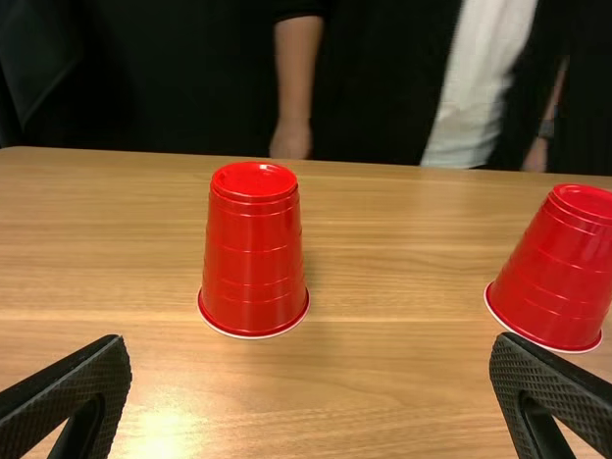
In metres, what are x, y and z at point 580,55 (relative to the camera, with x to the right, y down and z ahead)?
(0.440, -0.280, 0.606)

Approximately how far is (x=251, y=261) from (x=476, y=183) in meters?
0.45

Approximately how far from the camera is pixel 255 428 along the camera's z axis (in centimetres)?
23.2

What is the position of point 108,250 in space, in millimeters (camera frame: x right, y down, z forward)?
(-193, 20, 372)

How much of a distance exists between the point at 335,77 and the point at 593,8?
0.40m

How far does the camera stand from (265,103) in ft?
2.12

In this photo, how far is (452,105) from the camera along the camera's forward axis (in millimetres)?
618

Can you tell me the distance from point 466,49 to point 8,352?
656 mm

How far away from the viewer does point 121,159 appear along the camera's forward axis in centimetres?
56.3

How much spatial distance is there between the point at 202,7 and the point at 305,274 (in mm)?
458

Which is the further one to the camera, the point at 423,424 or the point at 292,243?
the point at 292,243

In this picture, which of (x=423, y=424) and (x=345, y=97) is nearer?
(x=423, y=424)

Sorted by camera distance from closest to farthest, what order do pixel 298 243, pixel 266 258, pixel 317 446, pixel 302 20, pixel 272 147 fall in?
pixel 317 446 → pixel 266 258 → pixel 298 243 → pixel 302 20 → pixel 272 147

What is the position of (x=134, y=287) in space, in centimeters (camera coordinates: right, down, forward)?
(-14.8, 5.0, 33.0)

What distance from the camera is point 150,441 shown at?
220 mm

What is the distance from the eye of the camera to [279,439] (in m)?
0.23

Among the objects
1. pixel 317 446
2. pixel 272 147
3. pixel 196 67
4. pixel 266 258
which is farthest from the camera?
pixel 272 147

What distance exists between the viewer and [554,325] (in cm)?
30.2

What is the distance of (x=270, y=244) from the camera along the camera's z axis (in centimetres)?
26.7

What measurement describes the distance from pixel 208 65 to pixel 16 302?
0.45 metres

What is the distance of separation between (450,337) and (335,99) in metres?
0.43

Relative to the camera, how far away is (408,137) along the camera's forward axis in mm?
642

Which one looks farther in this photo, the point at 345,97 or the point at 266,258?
the point at 345,97
